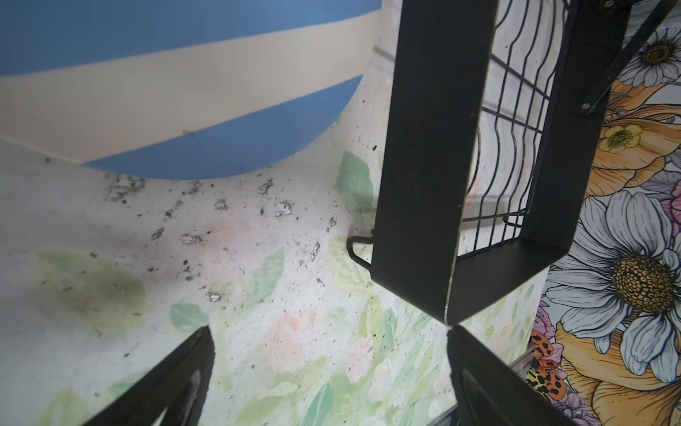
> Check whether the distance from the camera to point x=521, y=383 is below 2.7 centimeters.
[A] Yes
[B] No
[B] No
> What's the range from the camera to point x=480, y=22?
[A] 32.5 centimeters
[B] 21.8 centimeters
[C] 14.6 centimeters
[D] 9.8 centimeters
[D] 9.8 centimeters
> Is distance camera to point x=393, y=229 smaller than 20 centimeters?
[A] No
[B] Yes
[B] Yes
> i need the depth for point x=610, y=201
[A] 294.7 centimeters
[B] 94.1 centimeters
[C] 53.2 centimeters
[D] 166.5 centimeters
[C] 53.2 centimeters
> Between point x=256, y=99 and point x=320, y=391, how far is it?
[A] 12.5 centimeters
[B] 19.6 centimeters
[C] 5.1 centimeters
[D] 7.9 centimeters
[B] 19.6 centimeters
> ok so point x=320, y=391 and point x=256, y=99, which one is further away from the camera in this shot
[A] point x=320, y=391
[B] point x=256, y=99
[A] point x=320, y=391
